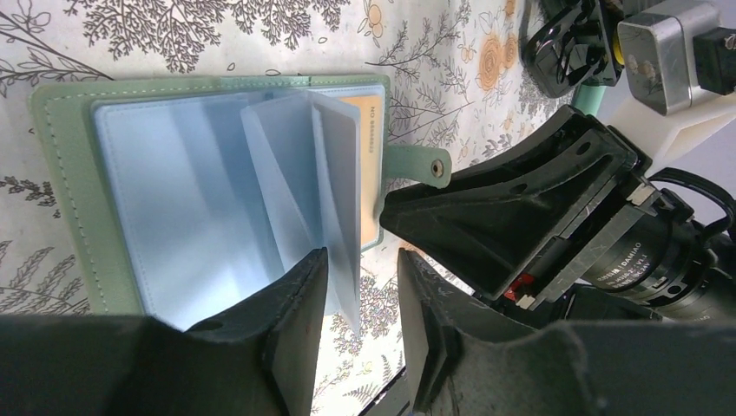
(1) Quick sanity check: is the gold credit card at (369, 103) closer than 16 centimeters to the end effector tips? (Y/N)
Solution: Y
